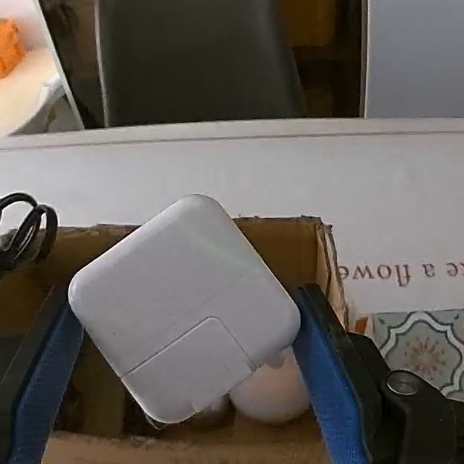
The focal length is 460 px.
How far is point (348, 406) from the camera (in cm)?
6.9
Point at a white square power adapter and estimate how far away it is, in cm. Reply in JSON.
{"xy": [184, 308], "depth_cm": 9.5}
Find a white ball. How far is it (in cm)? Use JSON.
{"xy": [275, 395], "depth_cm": 30.3}
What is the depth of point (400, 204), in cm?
46.7
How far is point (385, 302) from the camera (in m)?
0.387
